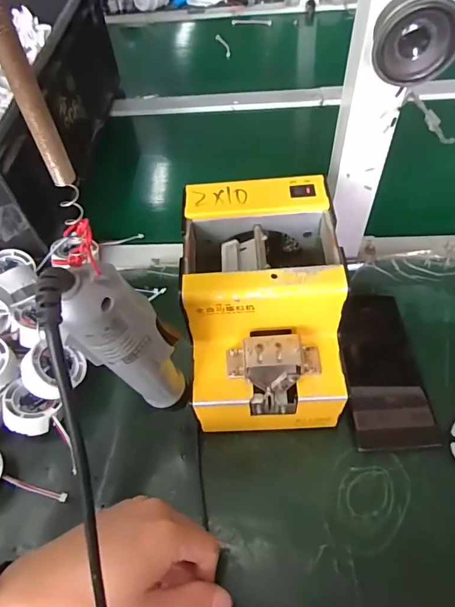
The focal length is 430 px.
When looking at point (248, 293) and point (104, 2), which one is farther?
point (104, 2)

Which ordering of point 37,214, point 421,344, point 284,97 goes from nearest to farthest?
1. point 421,344
2. point 37,214
3. point 284,97

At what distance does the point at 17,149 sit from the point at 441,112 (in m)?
0.810

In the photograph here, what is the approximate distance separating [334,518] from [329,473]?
0.114 ft

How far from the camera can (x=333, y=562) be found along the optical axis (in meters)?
0.340

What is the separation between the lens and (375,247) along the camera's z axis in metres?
0.503

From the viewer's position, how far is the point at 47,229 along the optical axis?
1.699 feet

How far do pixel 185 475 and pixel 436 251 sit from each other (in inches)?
14.30

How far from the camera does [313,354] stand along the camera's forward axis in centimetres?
35.0

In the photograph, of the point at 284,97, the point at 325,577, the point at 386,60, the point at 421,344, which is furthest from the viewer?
the point at 284,97

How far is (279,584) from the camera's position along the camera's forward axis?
33.5 centimetres

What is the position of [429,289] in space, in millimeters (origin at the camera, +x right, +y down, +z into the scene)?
(221, -16, 469)

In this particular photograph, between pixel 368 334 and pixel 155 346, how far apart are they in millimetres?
267

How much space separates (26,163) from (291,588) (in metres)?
0.468

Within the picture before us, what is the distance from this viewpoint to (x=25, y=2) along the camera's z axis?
661 mm

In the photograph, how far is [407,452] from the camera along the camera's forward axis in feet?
1.246

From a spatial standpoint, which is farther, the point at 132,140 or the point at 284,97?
the point at 132,140

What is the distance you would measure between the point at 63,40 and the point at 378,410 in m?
0.583

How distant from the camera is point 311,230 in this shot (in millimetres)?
374

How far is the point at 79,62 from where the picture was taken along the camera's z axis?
600mm

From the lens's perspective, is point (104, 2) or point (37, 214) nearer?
point (37, 214)

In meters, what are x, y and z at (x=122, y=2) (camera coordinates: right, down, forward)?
(-0.232, -0.663, 0.914)

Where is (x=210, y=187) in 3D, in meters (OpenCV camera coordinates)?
(-0.015, -0.102, 0.371)
